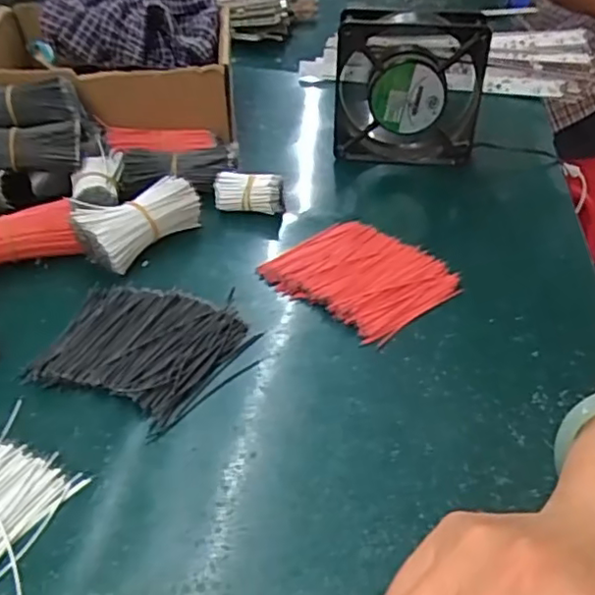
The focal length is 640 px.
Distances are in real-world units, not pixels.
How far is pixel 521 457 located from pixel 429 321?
10.9cm

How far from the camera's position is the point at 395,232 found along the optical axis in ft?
1.902

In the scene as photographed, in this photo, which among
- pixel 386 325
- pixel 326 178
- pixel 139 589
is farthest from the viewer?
pixel 326 178

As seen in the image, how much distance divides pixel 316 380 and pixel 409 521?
98mm

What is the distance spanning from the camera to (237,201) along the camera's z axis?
494mm

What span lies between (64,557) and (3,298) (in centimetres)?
20.1

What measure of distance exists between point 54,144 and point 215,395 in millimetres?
262

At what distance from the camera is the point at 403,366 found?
1.217 feet

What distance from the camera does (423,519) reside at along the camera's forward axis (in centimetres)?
29.2

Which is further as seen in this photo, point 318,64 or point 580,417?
point 318,64

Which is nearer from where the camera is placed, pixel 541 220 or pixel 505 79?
pixel 541 220

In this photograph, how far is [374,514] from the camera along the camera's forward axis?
29.4 cm

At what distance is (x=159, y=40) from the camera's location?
25.16 inches

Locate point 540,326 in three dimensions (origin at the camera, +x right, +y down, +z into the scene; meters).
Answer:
(0.151, 0.018, 0.397)

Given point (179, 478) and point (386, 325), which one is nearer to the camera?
point (179, 478)

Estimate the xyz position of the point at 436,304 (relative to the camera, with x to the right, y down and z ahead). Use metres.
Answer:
(0.091, 0.005, 0.415)

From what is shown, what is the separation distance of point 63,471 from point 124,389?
2.13 inches

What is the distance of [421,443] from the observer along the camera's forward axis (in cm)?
32.7

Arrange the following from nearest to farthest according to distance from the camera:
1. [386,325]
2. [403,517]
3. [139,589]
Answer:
[139,589] → [403,517] → [386,325]

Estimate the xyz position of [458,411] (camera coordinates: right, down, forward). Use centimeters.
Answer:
(8.7, 6.2, 34.4)

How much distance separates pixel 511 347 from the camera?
384 mm

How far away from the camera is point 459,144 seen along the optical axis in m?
0.553

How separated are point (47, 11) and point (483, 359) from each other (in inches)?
20.63
